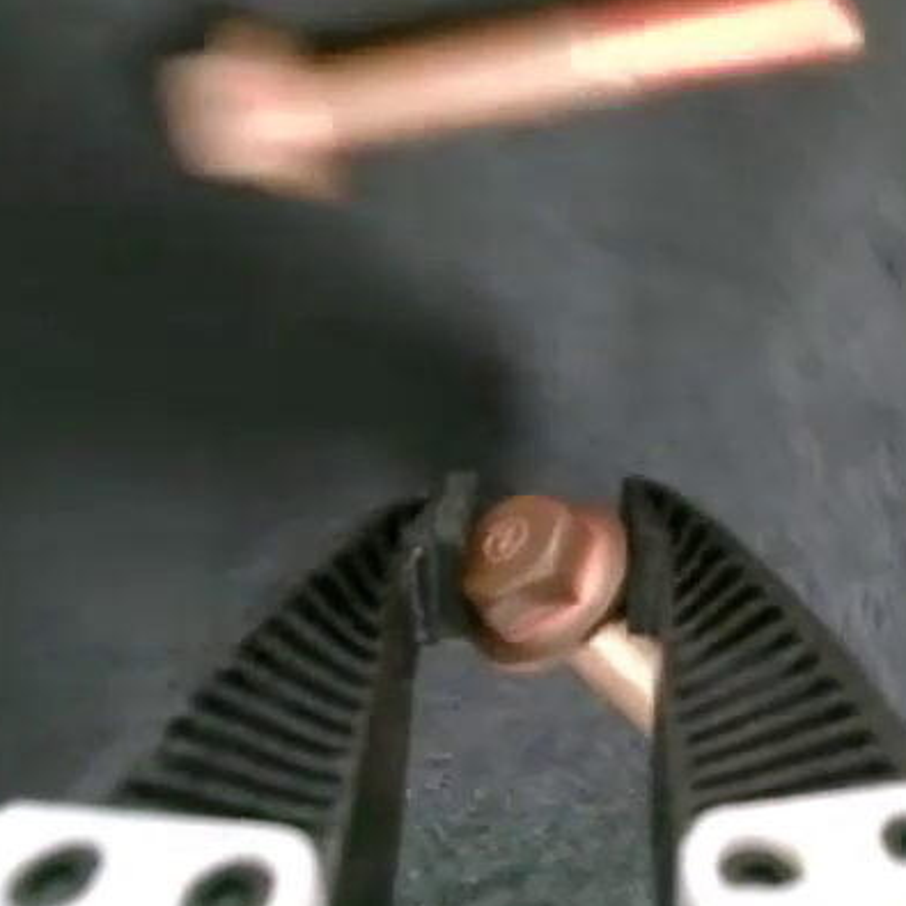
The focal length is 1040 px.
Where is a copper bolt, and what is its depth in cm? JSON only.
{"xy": [264, 115], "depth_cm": 11.2}
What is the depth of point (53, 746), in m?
0.141
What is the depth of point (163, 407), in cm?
12.7
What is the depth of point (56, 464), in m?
0.130
